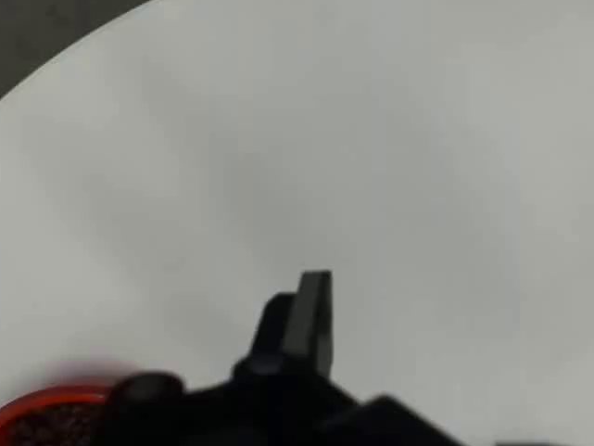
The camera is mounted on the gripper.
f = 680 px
Determine whether the point at x=561, y=387 is positioned farther from the camera than the point at x=256, y=96. Write 1 for yes and 0 for no.
1
how far away is the point at x=25, y=5 from the camera in this shot
128.4 cm.
Camera-to-point at x=111, y=253 range?
52.4 cm.
Does the gap between the lens and the point at x=397, y=112 exceed 30 cm? Write 1 for yes and 0 for no.
1
Find the real distance, not the image one, between the point at x=25, y=5 and the point at x=561, y=387.
113.4 cm.
Is it the point at x=572, y=26 or the point at x=213, y=350 that's closer to the camera?
The point at x=572, y=26.
how far away is the point at x=256, y=96 from the point at x=397, y=112
10.1 cm.
